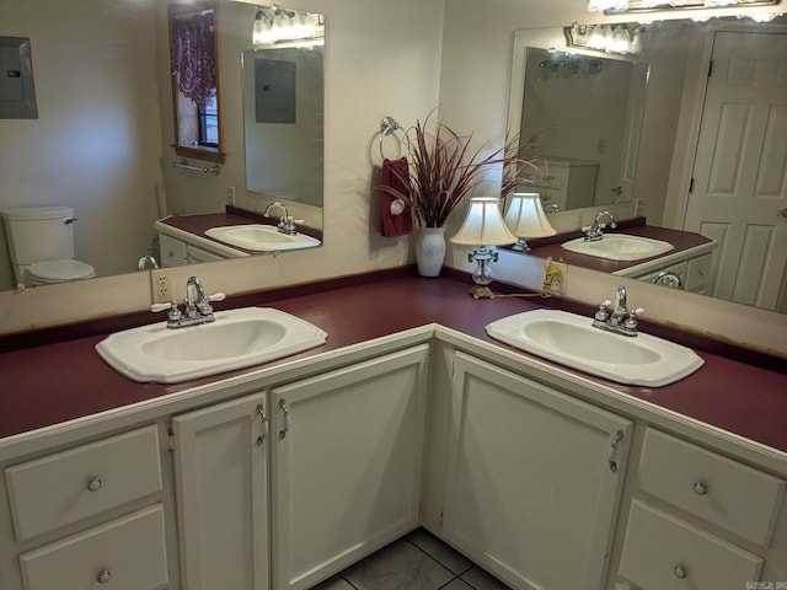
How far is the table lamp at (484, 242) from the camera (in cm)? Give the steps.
Edges: (493, 197), (474, 298)
Physical span ≈ 37.5 cm
Apparent span = √((493 − 474)² + (298 − 197)²) = 103 px
Focal length ≈ 620 px
Depth = focal length × physical span ÷ apparent span = 620 × 37.5 ÷ 103 = 225.7 cm
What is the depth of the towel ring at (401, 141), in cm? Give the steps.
Edges: (386, 115), (386, 158)
Physical span ≈ 17.0 cm
Apparent span = 158 − 115 = 43 px
Depth = focal length × physical span ÷ apparent span = 620 × 17.0 ÷ 43 = 245.1 cm
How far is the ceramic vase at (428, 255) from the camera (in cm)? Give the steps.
Edges: (431, 227), (429, 277)
Physical span ≈ 21.0 cm
Apparent span = √((431 − 429)² + (277 − 227)²) = 50 px
Depth = focal length × physical span ÷ apparent span = 620 × 21.0 ÷ 50 = 260.4 cm
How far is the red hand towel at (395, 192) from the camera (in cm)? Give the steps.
Edges: (396, 159), (396, 236)
Physical span ≈ 30.8 cm
Apparent span = 236 − 159 = 77 px
Depth = focal length × physical span ÷ apparent span = 620 × 30.8 ÷ 77 = 248.0 cm
